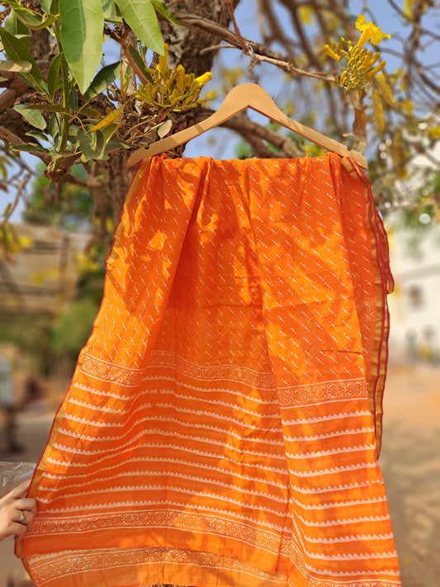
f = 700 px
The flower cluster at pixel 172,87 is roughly twelve centimetres across.
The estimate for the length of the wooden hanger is forty-three centimetres.
